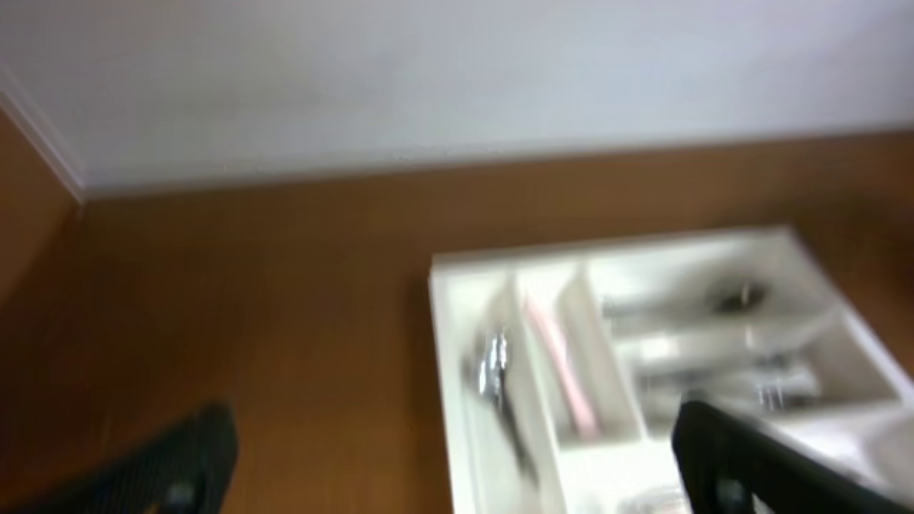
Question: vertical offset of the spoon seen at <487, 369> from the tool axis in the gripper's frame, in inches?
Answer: down: 9.7

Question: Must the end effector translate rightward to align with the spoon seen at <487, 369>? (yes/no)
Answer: Yes.

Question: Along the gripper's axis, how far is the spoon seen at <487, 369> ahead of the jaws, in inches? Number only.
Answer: 12.4

